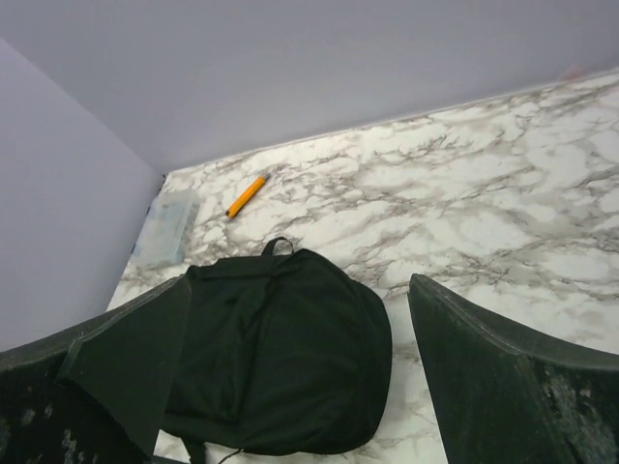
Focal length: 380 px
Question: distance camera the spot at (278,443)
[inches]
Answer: It's about 19.4 inches away.

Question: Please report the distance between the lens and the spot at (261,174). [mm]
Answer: 935 millimetres, roughly.

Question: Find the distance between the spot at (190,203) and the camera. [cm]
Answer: I'd estimate 97.9 centimetres.

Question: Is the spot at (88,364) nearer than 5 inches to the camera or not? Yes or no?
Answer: Yes.

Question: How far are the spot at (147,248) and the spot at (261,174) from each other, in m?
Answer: approx 0.348 metres

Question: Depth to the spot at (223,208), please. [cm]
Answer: Depth: 92.6 centimetres.

